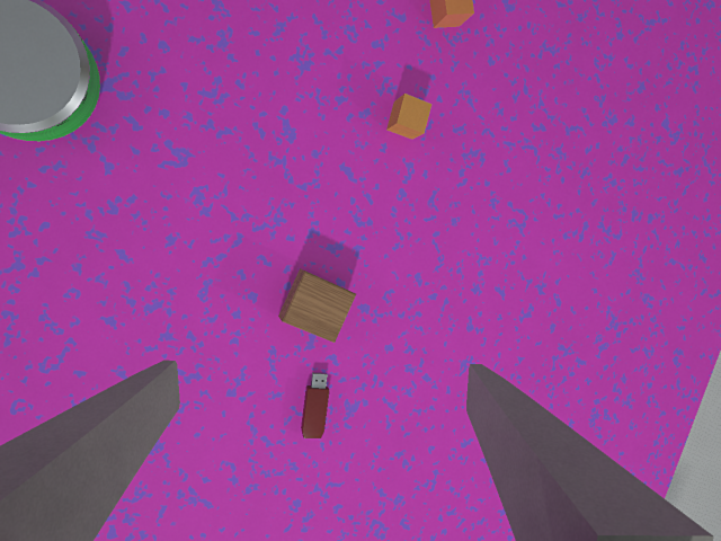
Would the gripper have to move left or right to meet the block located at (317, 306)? left
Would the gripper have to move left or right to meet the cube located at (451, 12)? right
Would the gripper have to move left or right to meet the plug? left
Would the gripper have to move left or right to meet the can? left
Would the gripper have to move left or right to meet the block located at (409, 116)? right
